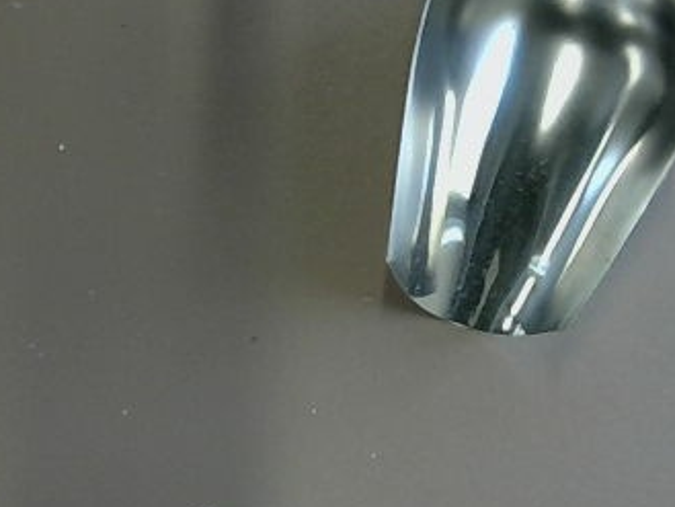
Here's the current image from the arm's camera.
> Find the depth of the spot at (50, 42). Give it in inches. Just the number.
13.7
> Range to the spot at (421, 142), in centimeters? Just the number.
31.7
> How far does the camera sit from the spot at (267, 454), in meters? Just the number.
0.340
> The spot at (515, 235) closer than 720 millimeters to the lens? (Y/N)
Y
